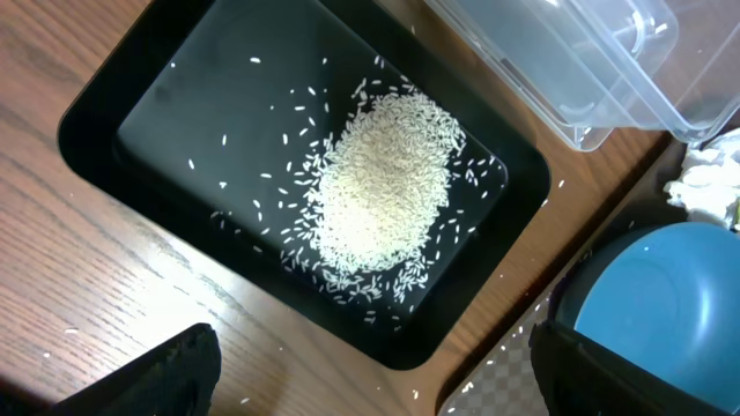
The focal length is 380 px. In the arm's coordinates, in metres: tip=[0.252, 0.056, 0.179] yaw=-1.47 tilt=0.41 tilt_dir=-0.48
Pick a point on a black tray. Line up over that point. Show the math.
Black tray: at (178, 91)
Going straight down, the gripper lands at: (312, 225)
Offset right in the picture ≈ -0.087 m
Offset up in the picture ≈ 0.091 m
Picture right, in the arm's axes = (cos(yaw), sin(yaw)) = (cos(-1.47), sin(-1.47)) = (0.101, -0.995)
Picture up, in the arm's axes = (-sin(yaw), cos(yaw)) = (0.995, 0.101)
Move = offset right * picture right + offset up * picture up = -0.087 * (0.101, -0.995) + 0.091 * (0.995, 0.101) = (0.082, 0.096) m
Target = tip + move = (0.252, 0.056) + (0.082, 0.096) = (0.334, 0.152) m
Length of the move = sqrt(0.082^2 + 0.096^2) = 0.126 m
Already lined up (within 0.02 m)? 0.126 >= 0.02, so no
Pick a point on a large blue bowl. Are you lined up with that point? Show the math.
Large blue bowl: at (659, 313)
Going straight down, the gripper lands at: (312, 225)
Offset right in the picture ≈ 0.321 m
Offset up in the picture ≈ -0.091 m
Picture right, in the arm's axes = (cos(yaw), sin(yaw)) = (cos(-1.47), sin(-1.47)) = (0.101, -0.995)
Picture up, in the arm's axes = (-sin(yaw), cos(yaw)) = (0.995, 0.101)
Move = offset right * picture right + offset up * picture up = 0.321 * (0.101, -0.995) + (-0.091) * (0.995, 0.101) = (-0.058, -0.329) m
Target = tip + move = (0.252, 0.056) + (-0.058, -0.329) = (0.194, -0.273) m
Length of the move = sqrt((-0.058)^2 + (-0.329)^2) = 0.334 m
Lined up (within 0.02 m)? 0.334 >= 0.02, so no
